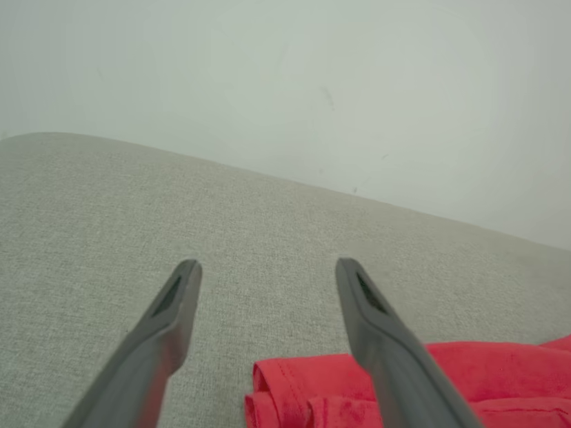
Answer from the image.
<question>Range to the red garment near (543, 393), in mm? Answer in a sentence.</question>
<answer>From where the picture was taken, the red garment near (543, 393) is about 232 millimetres away.</answer>
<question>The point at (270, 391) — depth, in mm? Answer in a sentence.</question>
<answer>From where the picture was taken, the point at (270, 391) is about 173 millimetres away.</answer>
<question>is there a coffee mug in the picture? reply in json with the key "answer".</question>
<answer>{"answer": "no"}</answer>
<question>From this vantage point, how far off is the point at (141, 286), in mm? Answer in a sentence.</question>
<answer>From where the picture was taken, the point at (141, 286) is about 219 millimetres away.</answer>
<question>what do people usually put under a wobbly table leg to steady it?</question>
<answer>a folded piece of paper or card</answer>
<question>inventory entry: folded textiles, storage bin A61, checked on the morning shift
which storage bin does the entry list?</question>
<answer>the entry lists storage bin A61.</answer>
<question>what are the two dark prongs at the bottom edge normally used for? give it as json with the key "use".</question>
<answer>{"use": "gripping and picking things up"}</answer>
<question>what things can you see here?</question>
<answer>folded red fabric, two gripper fingers, a grey surface, a pale wall</answer>
